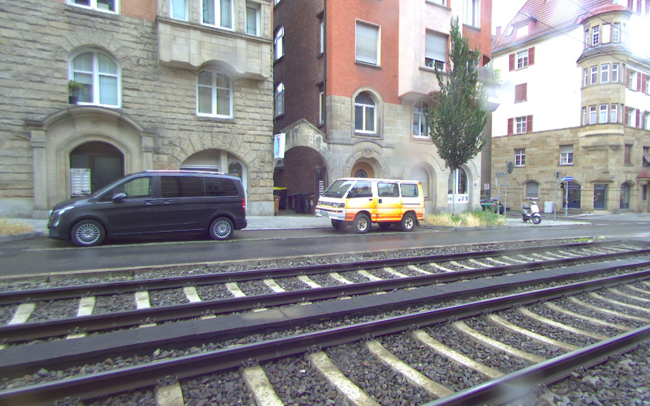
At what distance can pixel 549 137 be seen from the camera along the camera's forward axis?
34.7m

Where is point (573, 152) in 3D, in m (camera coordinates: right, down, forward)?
(22.72, -4.44, 32.76)

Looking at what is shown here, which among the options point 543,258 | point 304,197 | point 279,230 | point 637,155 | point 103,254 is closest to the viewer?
point 103,254

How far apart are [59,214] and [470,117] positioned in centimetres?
1464

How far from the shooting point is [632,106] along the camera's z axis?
32674mm

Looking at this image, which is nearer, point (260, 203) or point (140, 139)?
point (140, 139)

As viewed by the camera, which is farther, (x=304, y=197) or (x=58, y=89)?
(x=304, y=197)

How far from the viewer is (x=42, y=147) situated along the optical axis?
12606 mm

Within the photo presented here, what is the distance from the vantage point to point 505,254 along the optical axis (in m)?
9.53

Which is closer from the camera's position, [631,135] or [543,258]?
[543,258]

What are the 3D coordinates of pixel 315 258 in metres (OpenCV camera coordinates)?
(-0.20, 1.13, 7.88)

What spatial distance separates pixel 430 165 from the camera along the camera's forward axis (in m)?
21.1

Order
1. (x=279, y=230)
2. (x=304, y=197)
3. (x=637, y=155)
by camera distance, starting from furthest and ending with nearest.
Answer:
(x=637, y=155), (x=304, y=197), (x=279, y=230)

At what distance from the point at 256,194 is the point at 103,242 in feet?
23.7

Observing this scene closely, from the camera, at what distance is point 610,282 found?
6805 millimetres

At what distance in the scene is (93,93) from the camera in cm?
1350

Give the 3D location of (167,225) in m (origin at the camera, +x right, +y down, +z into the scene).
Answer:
(-4.27, 0.58, 10.23)

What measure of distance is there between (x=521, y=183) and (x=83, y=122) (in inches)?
1486

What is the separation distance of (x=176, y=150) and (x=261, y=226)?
4.53 metres

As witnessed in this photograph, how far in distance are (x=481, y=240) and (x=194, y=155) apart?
1133 centimetres

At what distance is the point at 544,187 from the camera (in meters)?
35.2

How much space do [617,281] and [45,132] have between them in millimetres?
16285

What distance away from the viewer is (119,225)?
9.66 meters
